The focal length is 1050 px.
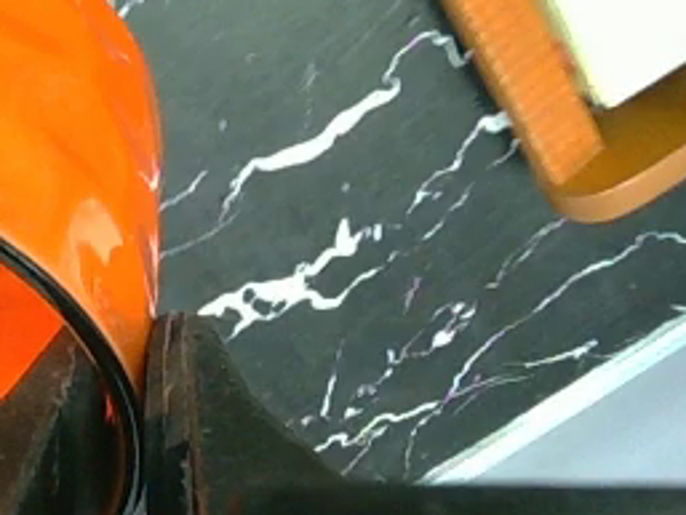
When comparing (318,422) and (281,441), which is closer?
(281,441)

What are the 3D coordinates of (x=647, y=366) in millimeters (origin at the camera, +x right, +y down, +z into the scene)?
(115, 42, 428)

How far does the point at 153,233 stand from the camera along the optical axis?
150 mm

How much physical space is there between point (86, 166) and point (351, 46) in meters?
0.186

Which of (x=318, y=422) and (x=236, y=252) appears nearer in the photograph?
(x=236, y=252)

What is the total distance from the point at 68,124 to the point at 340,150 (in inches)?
7.67

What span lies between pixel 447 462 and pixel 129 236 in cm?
29.0

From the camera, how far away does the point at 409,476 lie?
0.404 m

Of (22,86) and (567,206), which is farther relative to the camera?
(567,206)

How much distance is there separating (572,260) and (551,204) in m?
0.049

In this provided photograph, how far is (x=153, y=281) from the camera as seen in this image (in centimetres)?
14.3

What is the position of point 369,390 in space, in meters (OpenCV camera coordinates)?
(0.008, 0.047, 0.377)

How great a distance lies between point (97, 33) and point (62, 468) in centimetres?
9.0

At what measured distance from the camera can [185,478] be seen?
8.6cm

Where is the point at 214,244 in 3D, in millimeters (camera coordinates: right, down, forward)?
(-41, -4, 329)

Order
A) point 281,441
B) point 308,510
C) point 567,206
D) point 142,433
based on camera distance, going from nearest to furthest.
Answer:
point 308,510
point 281,441
point 142,433
point 567,206

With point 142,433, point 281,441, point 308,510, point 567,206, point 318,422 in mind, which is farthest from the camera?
point 318,422

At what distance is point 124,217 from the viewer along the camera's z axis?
0.138 metres

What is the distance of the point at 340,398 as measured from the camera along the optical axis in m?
0.375

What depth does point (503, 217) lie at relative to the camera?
35.7cm

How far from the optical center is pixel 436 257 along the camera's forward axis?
35.7 centimetres

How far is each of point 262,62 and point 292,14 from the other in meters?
0.016

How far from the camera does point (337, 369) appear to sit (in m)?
0.368
